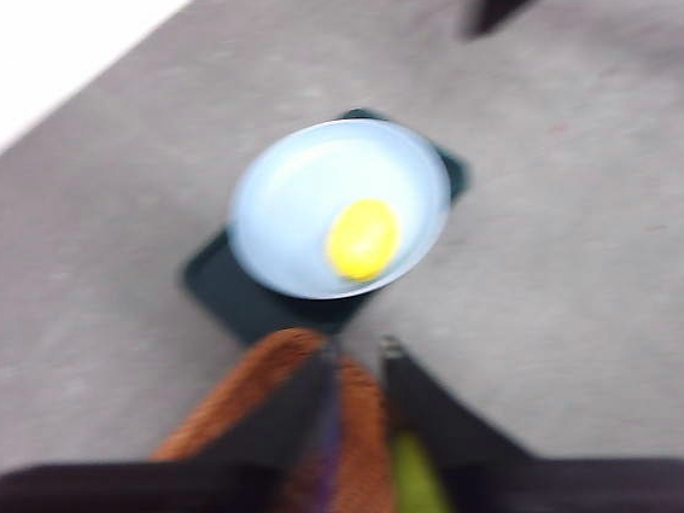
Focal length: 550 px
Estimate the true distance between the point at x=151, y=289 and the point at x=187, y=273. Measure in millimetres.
41 millimetres
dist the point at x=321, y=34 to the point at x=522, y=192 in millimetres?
336 millimetres
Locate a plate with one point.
x=291, y=196
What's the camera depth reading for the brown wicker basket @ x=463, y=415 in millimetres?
I don't see the brown wicker basket anywhere in the frame.
